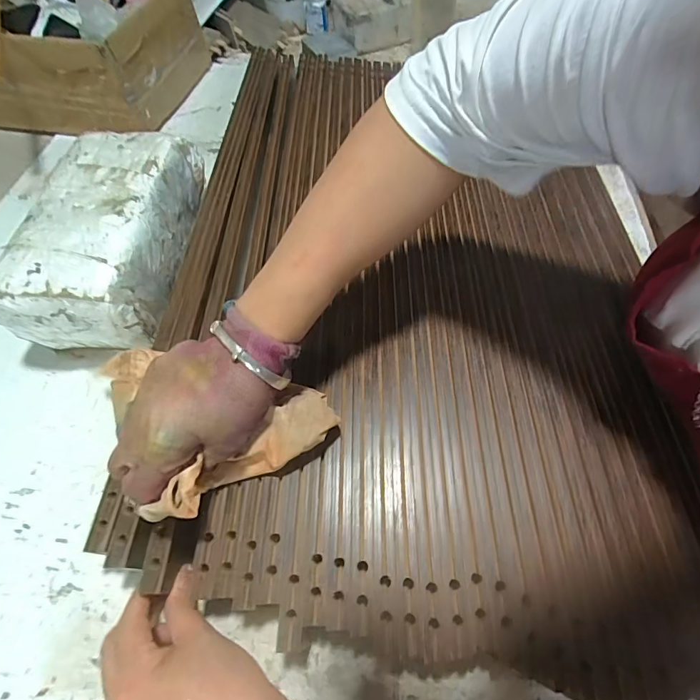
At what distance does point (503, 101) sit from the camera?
0.22m

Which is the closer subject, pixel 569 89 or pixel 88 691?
pixel 569 89

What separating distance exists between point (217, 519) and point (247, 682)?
0.10m

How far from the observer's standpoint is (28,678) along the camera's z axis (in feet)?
0.98

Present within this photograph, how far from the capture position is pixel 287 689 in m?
0.27

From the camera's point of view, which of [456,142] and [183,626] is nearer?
[456,142]

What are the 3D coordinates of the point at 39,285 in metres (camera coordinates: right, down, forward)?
(-0.249, -0.051, 0.352)

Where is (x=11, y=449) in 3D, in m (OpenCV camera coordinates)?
(-0.302, 0.091, 0.391)

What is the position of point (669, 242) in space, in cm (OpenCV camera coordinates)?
(25.3, -8.5, 29.6)

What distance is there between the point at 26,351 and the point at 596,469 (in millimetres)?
544

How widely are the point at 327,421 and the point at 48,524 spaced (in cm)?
25.3

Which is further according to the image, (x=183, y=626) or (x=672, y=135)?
(x=183, y=626)

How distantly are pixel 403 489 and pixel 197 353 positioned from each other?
0.581ft

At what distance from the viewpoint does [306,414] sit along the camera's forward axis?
0.30 metres

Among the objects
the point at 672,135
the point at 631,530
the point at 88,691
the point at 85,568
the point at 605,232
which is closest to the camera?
the point at 672,135

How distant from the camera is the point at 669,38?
151mm

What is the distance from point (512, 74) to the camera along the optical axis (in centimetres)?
20.6

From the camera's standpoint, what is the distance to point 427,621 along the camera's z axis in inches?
9.91

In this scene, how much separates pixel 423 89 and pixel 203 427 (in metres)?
0.24

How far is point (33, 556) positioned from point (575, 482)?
425 mm

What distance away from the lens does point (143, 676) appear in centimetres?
23.9

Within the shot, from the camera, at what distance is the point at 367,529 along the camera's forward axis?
28.8 cm

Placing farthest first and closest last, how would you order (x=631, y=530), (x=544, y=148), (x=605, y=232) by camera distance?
(x=605, y=232), (x=631, y=530), (x=544, y=148)
